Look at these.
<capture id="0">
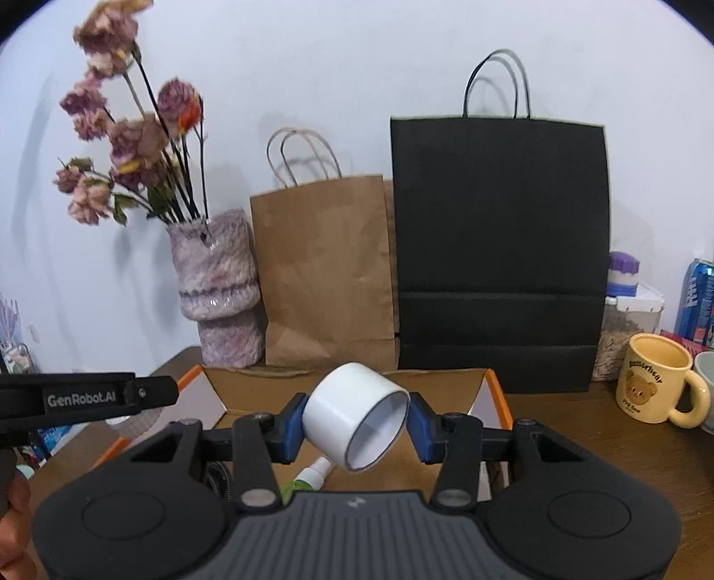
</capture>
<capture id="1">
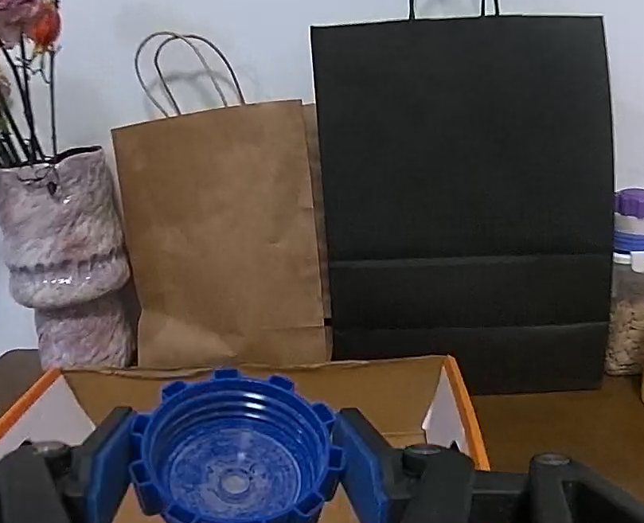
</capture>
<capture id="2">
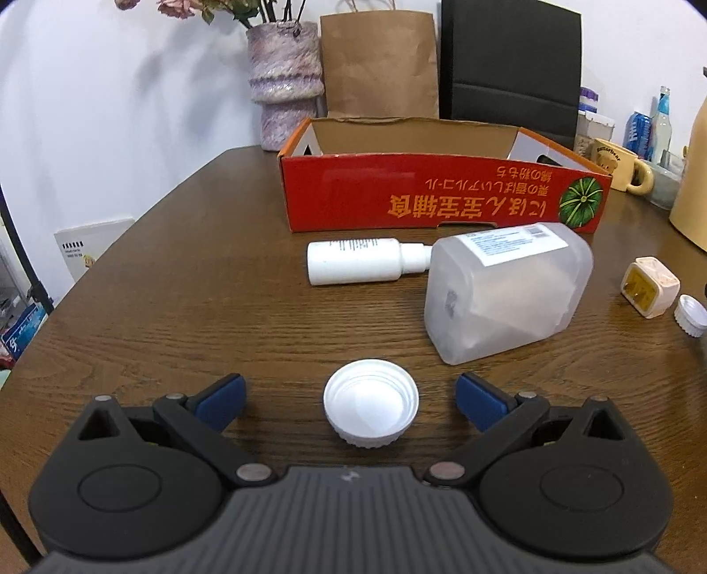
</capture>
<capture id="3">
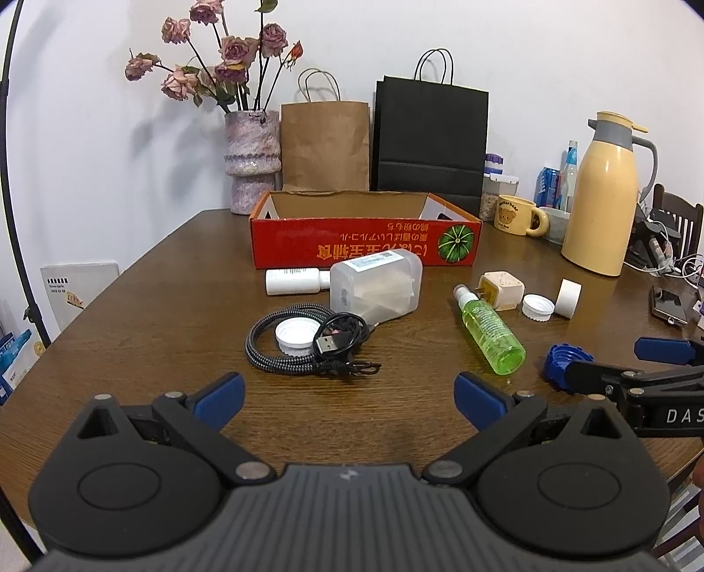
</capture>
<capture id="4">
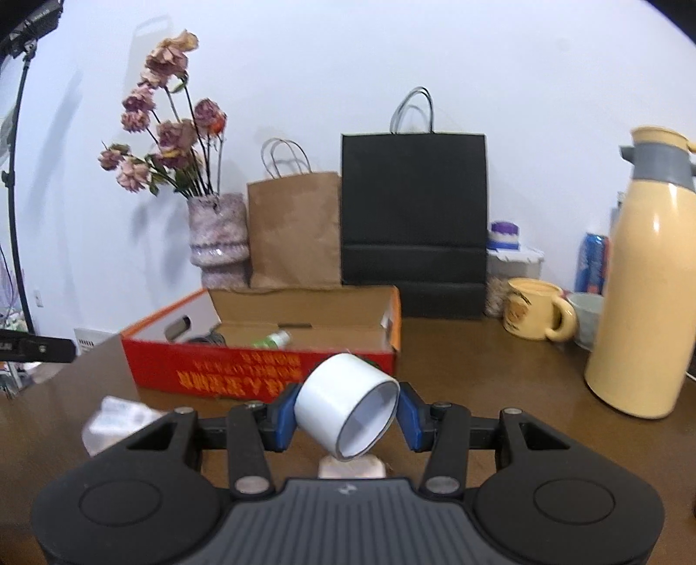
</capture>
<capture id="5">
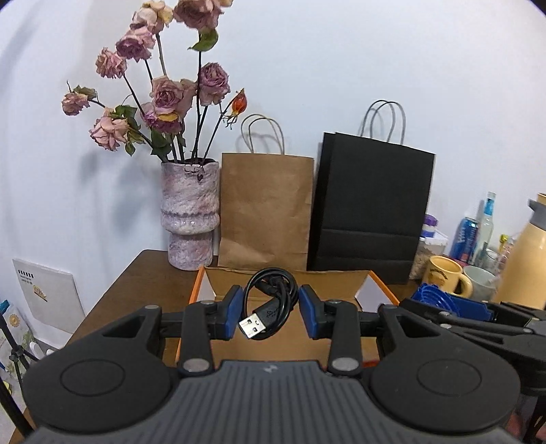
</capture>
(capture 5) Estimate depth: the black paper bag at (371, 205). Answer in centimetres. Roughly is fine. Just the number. 51
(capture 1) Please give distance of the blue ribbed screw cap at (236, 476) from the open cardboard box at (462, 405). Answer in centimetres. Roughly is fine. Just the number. 27
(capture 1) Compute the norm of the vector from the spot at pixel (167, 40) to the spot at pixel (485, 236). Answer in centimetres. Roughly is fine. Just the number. 36
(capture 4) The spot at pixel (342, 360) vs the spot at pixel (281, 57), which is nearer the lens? spot at pixel (342, 360)
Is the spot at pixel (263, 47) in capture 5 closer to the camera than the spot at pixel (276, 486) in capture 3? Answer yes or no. No
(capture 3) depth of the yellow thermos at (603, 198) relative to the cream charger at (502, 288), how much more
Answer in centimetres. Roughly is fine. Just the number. 10
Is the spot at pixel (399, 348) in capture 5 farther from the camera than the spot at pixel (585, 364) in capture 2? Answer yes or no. No
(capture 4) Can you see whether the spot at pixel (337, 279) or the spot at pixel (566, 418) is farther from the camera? spot at pixel (337, 279)
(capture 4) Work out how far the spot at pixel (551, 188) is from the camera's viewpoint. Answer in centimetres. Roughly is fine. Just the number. 54
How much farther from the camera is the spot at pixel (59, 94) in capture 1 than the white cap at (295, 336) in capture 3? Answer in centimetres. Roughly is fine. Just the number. 34
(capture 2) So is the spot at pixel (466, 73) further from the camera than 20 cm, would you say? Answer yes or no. Yes
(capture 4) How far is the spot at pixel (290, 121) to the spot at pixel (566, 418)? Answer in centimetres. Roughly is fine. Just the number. 72
